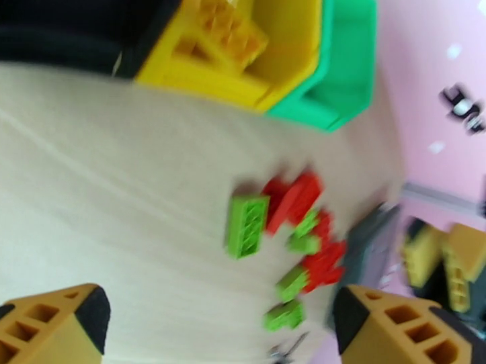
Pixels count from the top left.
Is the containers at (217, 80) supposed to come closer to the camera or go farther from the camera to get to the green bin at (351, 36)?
farther
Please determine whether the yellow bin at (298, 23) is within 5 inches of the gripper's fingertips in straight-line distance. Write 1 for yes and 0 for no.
0
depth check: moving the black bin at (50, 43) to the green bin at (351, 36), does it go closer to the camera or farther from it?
farther
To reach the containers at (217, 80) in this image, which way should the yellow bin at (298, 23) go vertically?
down
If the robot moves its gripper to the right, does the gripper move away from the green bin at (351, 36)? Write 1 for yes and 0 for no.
0
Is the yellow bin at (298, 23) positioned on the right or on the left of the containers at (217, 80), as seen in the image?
right
